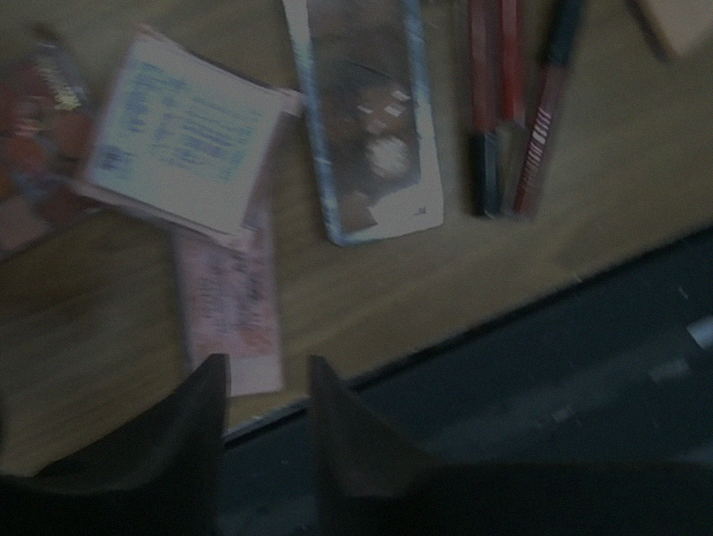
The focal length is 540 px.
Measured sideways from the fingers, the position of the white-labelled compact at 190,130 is 3.2 cm to the left.
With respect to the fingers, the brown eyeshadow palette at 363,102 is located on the right.
